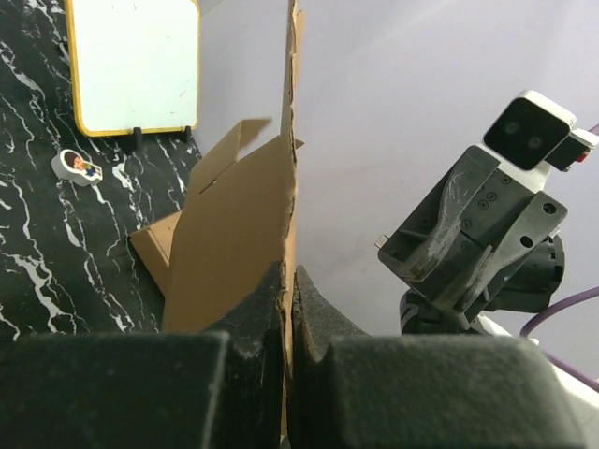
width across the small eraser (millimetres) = 30
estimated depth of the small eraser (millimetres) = 385
